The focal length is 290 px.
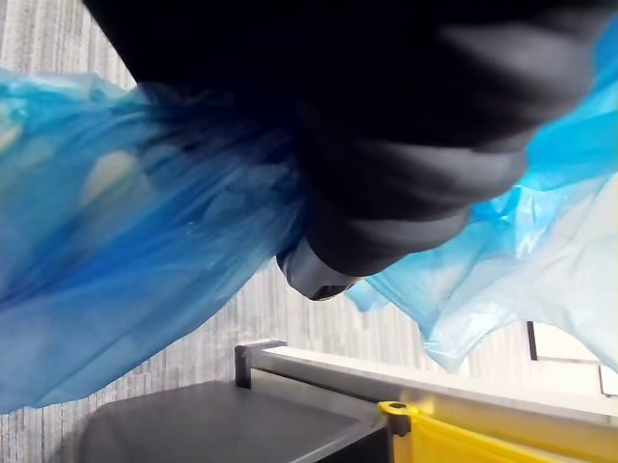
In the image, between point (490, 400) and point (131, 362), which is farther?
point (490, 400)

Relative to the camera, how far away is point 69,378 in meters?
0.135

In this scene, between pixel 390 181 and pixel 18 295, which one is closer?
pixel 390 181

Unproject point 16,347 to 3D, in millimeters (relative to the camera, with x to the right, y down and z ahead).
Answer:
(-117, 42, 113)

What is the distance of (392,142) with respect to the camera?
6.1 centimetres

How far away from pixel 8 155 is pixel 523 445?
1.410ft

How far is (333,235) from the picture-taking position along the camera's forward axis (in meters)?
0.092

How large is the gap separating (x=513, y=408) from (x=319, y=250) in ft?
1.047

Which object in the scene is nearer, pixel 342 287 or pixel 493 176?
pixel 493 176

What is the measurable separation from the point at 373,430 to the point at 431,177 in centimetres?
33.1

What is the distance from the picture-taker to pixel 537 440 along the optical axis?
0.881 feet

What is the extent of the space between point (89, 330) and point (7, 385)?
0.040 meters

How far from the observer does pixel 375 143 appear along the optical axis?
2.47 inches

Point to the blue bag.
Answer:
(116, 261)

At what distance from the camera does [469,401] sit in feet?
1.048

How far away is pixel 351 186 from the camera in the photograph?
74 mm

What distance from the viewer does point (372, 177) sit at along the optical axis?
0.069 m

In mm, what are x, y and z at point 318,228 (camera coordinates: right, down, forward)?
(1, -4, 95)
